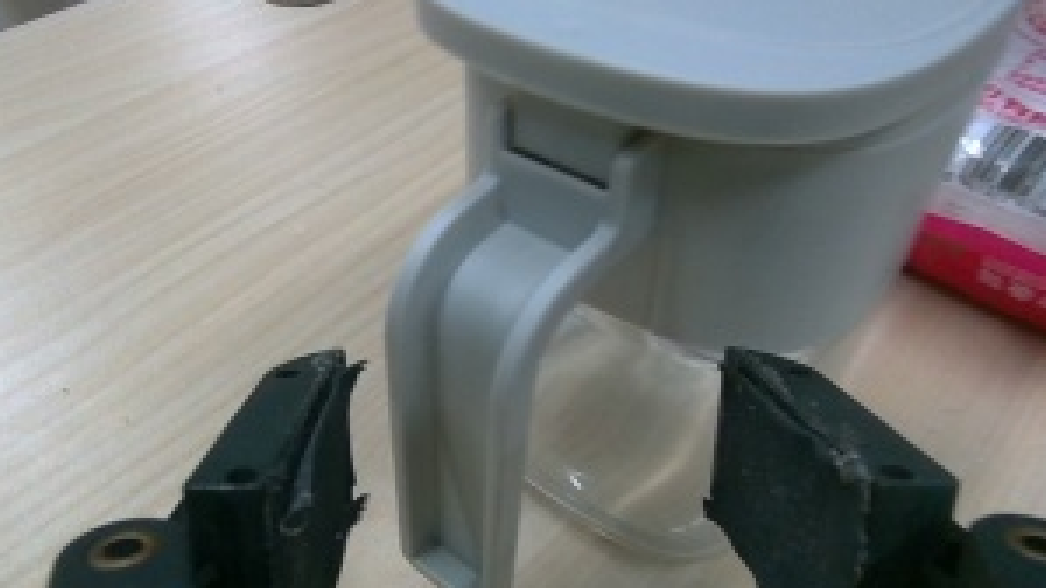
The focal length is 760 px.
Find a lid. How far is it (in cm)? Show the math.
Position in the image: (760, 36)
Endpoints: (432, 36), (998, 36)
Span in the image = 998 − 432 = 566 px
Actual span ≈ 6.8 cm
Distance from the camera = focal length × actual span / span in the image = 760 × 6.8 / 566 = 9.1 cm
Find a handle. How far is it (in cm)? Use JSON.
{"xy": [540, 225], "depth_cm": 10.1}
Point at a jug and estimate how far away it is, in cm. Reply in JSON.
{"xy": [725, 78], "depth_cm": 8.0}
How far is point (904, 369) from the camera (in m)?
0.20
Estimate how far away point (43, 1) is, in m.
1.54
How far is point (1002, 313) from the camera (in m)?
0.21
